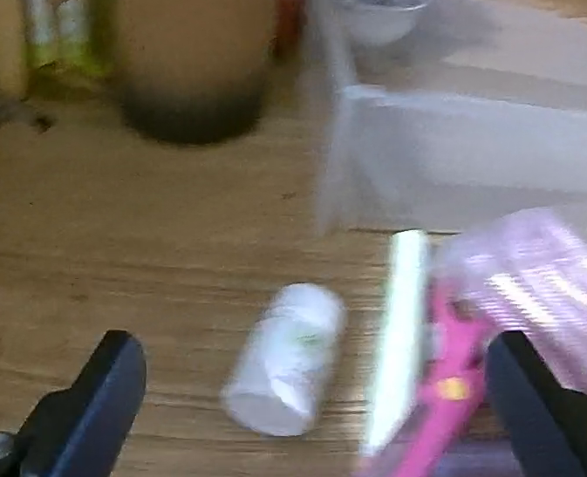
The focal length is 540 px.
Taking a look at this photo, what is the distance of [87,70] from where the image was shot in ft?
0.954

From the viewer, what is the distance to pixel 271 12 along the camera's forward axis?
26.1 centimetres

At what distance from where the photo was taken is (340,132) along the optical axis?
20.4 centimetres

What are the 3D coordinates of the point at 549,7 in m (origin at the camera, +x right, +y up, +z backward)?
(0.242, 0.216, -0.432)

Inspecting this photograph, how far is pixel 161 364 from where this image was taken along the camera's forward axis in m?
0.189

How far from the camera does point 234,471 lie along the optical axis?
163mm

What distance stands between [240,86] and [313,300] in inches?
5.37

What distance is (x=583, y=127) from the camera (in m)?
0.208

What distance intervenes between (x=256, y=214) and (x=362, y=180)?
0.055 meters

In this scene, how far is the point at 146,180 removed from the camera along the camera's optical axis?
0.261 m

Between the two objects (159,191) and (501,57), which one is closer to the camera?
(159,191)

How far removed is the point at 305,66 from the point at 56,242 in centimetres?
18.5

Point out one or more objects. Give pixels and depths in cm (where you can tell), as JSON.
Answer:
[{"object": "coiled pink cord", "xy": [569, 324]}, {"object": "wooden worktop", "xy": [160, 246], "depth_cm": 23.1}, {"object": "white pill bottle", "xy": [286, 372], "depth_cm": 16.1}, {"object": "brown mug", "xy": [194, 28], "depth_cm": 23.4}]

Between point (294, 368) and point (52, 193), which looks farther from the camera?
point (52, 193)

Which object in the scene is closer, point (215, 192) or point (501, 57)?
point (215, 192)

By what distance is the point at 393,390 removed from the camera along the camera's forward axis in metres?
0.176

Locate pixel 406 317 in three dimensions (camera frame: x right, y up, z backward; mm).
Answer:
(42, -30, -199)

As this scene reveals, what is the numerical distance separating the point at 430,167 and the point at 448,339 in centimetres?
7.7
